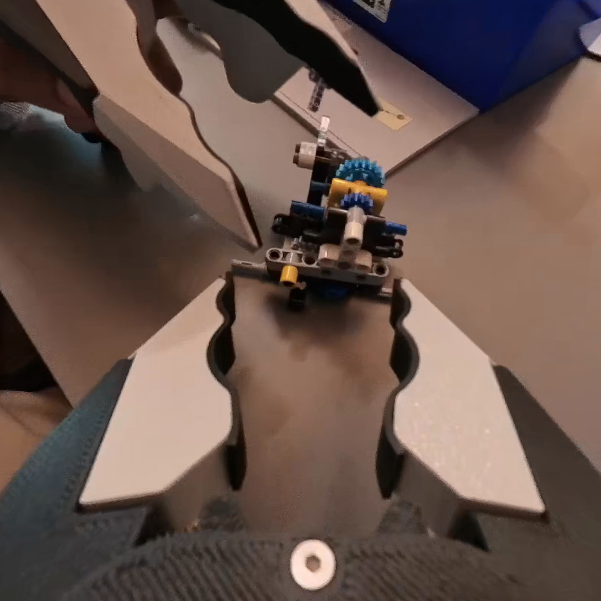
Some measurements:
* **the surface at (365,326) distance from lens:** 18.7 centimeters
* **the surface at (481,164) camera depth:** 26.1 centimeters
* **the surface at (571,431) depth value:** 17.2 centimeters
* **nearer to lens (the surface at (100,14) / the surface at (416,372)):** the surface at (416,372)
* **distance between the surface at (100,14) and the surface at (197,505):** 14.0 centimeters
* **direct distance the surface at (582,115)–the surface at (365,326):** 29.4 centimeters
